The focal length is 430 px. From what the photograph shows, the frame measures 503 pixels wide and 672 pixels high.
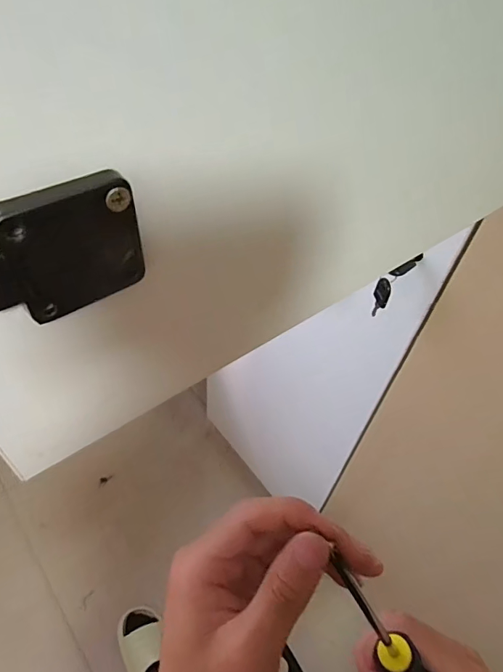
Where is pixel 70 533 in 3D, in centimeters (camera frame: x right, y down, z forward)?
(-46.2, 50.0, 107.4)

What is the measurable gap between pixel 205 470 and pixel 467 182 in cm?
104.4

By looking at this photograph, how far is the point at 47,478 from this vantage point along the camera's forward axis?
3.710 ft

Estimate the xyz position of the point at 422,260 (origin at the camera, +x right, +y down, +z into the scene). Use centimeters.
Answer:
(17.8, -8.0, 46.1)

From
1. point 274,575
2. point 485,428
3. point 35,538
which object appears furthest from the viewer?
point 35,538

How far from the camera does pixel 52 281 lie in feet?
0.362

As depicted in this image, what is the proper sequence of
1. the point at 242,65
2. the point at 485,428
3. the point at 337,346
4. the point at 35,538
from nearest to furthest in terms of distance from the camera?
the point at 242,65, the point at 485,428, the point at 337,346, the point at 35,538

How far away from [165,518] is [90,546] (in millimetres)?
202

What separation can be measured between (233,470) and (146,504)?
0.841ft

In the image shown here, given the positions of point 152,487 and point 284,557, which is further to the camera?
point 152,487

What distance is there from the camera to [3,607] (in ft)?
3.168

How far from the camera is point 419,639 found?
0.853 feet

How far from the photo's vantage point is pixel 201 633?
194mm

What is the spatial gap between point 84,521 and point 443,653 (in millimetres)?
1051

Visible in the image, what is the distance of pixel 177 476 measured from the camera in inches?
48.53

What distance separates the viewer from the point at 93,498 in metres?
1.140

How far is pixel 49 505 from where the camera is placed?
3.622 feet

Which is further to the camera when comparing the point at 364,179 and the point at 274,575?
the point at 364,179

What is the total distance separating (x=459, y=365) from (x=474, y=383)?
0.086 ft

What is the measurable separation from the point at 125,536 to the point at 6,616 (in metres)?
0.297

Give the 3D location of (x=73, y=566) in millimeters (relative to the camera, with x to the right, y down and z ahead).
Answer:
(-438, 562, 1039)

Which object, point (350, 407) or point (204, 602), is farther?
point (350, 407)

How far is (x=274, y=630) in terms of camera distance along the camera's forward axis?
7.49 inches
